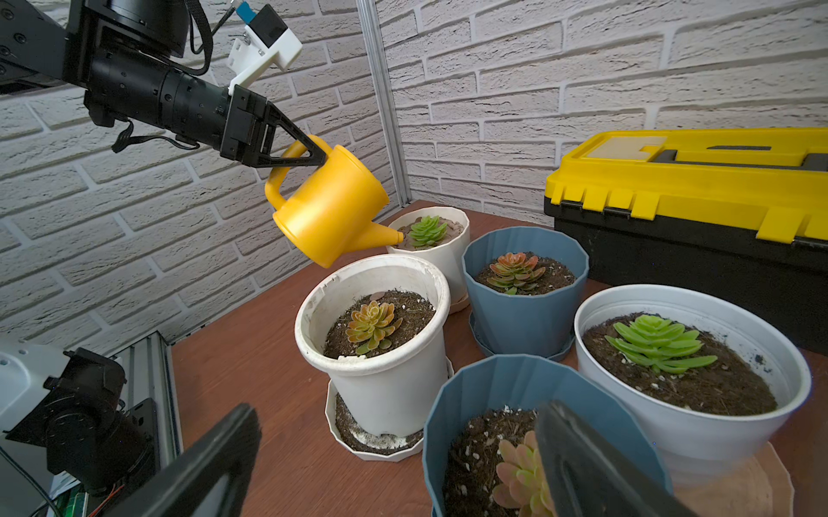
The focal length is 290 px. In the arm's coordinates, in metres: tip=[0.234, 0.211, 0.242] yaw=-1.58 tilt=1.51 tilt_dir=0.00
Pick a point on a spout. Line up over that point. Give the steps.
Spout: at (389, 235)
Going straight down, the gripper lands: below the image
Error right in the image ≈ -0.037 m
Error up in the image ≈ 0.296 m
Image right, in the arm's axes = (cos(yaw), sin(yaw)) = (cos(-1.58), sin(-1.58)) = (-0.009, -1.000)
Image up, in the arm's axes = (-sin(yaw), cos(yaw)) = (1.000, -0.009)
Move = error right · image right + error up · image up = -0.037 · (-0.009, -1.000) + 0.296 · (1.000, -0.009) = (0.296, 0.034) m
Target = tip + move = (0.234, 0.211) + (0.296, 0.034) = (0.530, 0.245) m
Length of the move = √(0.296² + 0.034²) = 0.298 m
Already lined up (within 0.02 m)? 0.298 ≥ 0.02, so no
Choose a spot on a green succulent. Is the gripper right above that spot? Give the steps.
Green succulent: at (426, 230)
Going straight down, the gripper lands: below the image
Error right in the image ≈ 0.012 m
Error up in the image ≈ 0.355 m
Image right, in the arm's axes = (cos(yaw), sin(yaw)) = (cos(-1.58), sin(-1.58)) = (-0.009, -1.000)
Image up, in the arm's axes = (-sin(yaw), cos(yaw)) = (1.000, -0.009)
Move = error right · image right + error up · image up = 0.012 · (-0.009, -1.000) + 0.355 · (1.000, -0.009) = (0.355, -0.015) m
Target = tip + move = (0.234, 0.211) + (0.355, -0.015) = (0.589, 0.196) m
Length of the move = √(0.355² + (-0.015)²) = 0.355 m
Lined up (within 0.02 m)? 0.355 ≥ 0.02, so no
